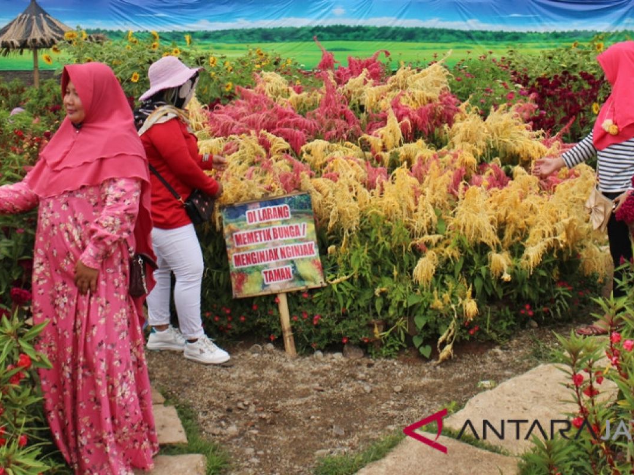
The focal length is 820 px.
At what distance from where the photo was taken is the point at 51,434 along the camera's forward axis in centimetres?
343

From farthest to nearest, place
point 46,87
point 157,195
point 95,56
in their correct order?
point 46,87, point 95,56, point 157,195

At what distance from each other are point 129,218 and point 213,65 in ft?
14.2

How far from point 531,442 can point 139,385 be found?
1.75m

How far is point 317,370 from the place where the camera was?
4.85 meters

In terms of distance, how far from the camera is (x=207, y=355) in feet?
15.9

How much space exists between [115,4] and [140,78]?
9.03m

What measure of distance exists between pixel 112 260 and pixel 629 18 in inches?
591

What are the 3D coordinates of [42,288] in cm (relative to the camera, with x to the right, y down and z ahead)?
(-112, 21, 334)

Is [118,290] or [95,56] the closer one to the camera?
[118,290]

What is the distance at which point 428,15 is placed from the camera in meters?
15.5

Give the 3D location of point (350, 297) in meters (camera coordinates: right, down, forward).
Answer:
(0.21, 0.36, 5.01)

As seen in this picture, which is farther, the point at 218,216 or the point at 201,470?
the point at 218,216

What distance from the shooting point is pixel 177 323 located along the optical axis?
5.41 m

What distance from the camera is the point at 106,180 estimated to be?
3.30 m

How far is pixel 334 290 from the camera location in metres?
5.03

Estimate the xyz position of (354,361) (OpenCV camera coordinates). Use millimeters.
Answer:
(225, 750, 4949)

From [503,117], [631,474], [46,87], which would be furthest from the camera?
[46,87]

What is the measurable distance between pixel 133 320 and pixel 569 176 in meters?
3.57

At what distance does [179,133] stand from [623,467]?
283 cm

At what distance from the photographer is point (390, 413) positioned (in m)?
4.29

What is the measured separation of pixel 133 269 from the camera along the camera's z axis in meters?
3.44

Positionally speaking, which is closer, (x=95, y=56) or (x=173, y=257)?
(x=173, y=257)
